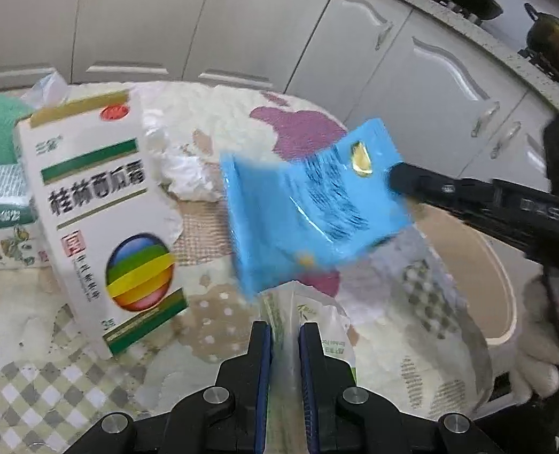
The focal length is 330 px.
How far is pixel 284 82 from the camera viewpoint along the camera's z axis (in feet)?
4.570

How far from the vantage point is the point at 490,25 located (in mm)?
1004

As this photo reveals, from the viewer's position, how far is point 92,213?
4.37 inches

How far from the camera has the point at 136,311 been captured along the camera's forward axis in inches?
5.15

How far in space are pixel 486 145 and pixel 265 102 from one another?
1.803ft

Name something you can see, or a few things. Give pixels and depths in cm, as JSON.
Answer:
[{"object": "blue packet", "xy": [315, 204], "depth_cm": 20.4}]

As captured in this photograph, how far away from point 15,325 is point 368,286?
0.228m

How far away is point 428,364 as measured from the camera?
7.93 inches

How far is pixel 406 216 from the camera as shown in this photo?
0.627 ft

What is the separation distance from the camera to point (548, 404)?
0.131 m

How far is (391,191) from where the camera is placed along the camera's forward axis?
194 millimetres

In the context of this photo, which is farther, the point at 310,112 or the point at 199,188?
the point at 310,112

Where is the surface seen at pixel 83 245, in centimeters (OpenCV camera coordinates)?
(-7.5, 0.6, 11.0)

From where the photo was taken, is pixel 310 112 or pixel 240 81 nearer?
pixel 310 112

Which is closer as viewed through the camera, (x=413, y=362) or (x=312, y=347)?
(x=312, y=347)

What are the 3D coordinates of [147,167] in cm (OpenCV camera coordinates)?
(-5.4, -2.5, 12.7)

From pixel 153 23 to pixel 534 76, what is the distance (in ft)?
3.879

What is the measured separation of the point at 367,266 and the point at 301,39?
1283 millimetres
